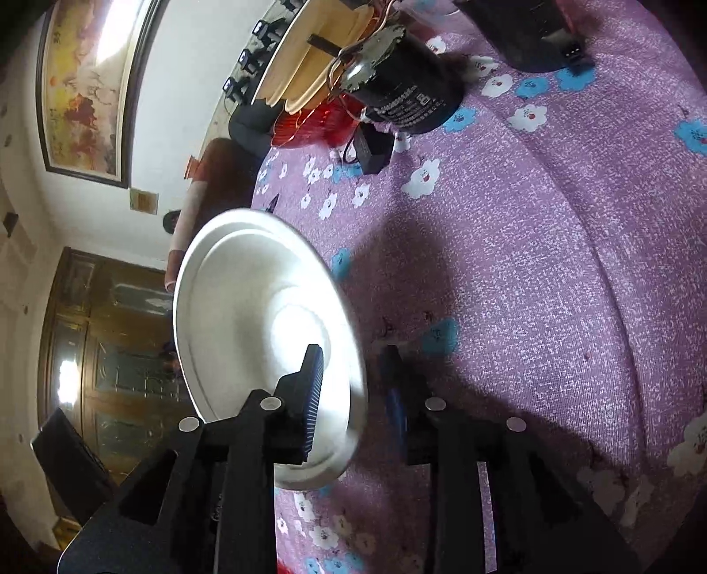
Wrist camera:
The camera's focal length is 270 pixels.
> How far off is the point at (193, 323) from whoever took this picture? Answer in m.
Roughly 0.164 metres.
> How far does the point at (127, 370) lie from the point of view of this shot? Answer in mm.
Roughly 2021 millimetres.
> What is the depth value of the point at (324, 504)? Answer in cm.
Roughly 14.5 centimetres.
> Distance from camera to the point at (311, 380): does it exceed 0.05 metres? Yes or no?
Yes.
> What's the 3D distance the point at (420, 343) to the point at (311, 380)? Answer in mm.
Roughly 51 millimetres.
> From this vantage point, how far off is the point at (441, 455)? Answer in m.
Roughly 0.056 metres.
